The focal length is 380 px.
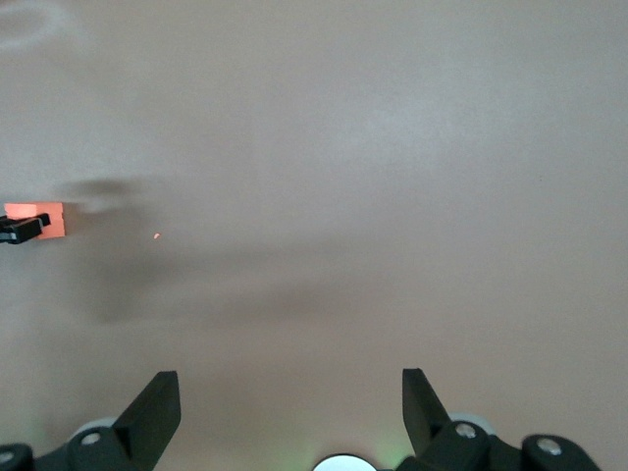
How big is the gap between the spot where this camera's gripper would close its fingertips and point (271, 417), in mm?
656

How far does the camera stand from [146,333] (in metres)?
0.735

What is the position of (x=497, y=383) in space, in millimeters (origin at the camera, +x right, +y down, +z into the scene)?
(331, 268, 690)

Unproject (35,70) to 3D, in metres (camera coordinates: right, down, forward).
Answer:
(-0.496, -0.295, 0.666)

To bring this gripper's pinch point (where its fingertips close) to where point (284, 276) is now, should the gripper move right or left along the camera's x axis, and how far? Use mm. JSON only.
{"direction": "left", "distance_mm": 48}

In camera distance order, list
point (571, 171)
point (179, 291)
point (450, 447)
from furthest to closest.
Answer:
point (179, 291) > point (571, 171) > point (450, 447)

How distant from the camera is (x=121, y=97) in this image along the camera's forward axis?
660mm

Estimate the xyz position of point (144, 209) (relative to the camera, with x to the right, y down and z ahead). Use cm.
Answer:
(-31.4, -5.0, 69.1)

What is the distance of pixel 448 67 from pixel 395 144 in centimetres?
14.5

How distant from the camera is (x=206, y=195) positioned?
2.220ft

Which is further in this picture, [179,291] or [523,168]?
[179,291]

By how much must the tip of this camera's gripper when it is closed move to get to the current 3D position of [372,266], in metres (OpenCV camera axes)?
(0.110, -0.008, 0.509)

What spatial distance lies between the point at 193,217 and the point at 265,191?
14.1 centimetres

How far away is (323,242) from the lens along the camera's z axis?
674mm

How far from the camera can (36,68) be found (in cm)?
66.5

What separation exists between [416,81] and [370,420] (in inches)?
24.31

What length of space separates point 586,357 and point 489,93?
0.491 meters

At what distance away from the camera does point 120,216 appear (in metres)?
0.698

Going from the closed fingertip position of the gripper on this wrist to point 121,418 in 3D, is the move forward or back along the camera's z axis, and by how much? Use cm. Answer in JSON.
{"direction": "back", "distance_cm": 4.9}

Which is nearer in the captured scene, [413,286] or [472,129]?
[472,129]

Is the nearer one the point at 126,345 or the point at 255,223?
the point at 255,223

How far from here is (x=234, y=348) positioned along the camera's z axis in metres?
0.725

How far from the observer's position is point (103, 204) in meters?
0.697

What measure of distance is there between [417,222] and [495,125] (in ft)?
0.654

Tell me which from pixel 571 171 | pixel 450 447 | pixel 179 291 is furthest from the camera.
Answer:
pixel 179 291

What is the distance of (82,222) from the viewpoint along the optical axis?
70.7 cm

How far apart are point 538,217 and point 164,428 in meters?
0.663
